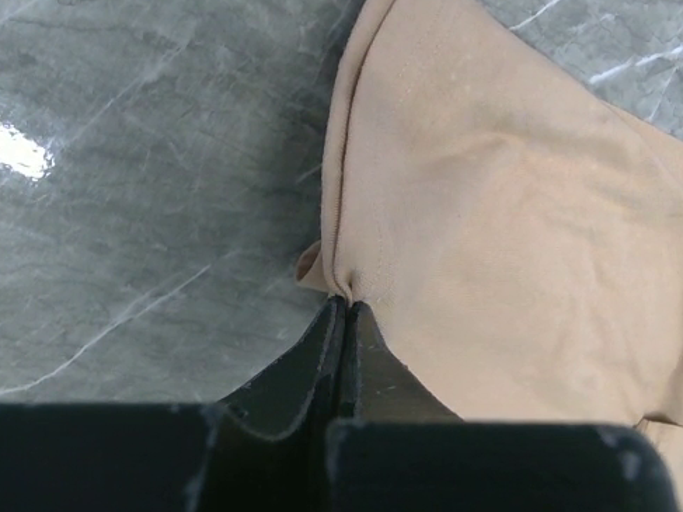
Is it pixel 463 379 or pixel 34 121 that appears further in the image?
pixel 463 379

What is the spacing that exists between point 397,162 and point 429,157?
1.6 centimetres

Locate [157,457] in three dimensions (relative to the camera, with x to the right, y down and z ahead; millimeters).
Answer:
(-11, 12, 33)

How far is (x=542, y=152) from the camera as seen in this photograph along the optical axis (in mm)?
252

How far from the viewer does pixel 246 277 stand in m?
0.234

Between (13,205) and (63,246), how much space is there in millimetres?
21

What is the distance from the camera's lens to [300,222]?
0.232 metres

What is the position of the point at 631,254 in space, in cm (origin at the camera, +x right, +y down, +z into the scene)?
(16.9, -0.1, 31.0)

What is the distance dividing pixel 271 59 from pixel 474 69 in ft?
0.272

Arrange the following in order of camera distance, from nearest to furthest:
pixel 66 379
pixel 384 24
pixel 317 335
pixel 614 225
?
1. pixel 317 335
2. pixel 384 24
3. pixel 66 379
4. pixel 614 225

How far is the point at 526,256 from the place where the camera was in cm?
27.7

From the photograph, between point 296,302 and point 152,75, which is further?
point 296,302

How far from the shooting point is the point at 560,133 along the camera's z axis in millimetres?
248

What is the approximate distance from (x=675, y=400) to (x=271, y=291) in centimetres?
31.1

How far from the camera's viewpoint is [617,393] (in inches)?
14.13

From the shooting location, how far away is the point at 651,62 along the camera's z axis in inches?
10.32

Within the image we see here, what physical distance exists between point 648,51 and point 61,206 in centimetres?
27.1

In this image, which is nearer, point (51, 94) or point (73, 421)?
point (73, 421)

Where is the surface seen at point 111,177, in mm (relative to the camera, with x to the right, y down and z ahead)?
(-82, -28, 199)

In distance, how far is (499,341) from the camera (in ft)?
0.978

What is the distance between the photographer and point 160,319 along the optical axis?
22.8cm

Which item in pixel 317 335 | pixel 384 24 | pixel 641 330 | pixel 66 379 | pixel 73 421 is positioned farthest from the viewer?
pixel 641 330

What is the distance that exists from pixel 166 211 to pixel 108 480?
0.189 metres
